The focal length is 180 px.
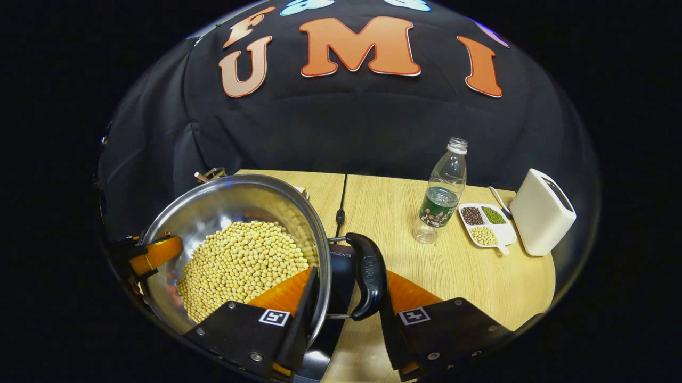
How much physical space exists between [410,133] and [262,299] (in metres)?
0.57

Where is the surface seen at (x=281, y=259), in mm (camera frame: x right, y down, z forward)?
(-68, 81, 170)

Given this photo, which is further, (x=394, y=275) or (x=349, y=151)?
(x=349, y=151)

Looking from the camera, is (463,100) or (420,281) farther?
(463,100)

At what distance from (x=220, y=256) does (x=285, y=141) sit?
482mm

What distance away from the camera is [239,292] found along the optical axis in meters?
0.13

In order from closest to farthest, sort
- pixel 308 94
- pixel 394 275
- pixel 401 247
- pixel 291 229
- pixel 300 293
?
pixel 300 293, pixel 394 275, pixel 291 229, pixel 401 247, pixel 308 94

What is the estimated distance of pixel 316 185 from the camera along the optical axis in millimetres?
501

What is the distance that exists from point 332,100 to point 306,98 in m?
0.08

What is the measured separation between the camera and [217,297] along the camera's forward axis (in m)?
0.12

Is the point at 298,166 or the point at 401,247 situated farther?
the point at 298,166

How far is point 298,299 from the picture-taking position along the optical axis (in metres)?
0.08

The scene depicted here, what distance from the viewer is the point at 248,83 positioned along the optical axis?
1.268 ft

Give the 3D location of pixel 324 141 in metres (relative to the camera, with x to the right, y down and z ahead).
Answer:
(-0.057, -0.205, 0.539)

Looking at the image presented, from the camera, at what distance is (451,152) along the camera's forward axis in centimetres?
20.8

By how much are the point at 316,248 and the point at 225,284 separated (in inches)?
5.25

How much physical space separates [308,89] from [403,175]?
46.0 centimetres

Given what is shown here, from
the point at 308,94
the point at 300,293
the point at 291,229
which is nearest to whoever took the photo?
the point at 300,293

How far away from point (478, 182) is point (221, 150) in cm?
108.6

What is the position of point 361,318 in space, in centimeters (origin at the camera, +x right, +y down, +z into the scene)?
(1.3, 9.1, 8.3)

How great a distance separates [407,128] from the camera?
18.75 inches

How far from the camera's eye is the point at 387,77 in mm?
369

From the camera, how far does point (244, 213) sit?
216 mm
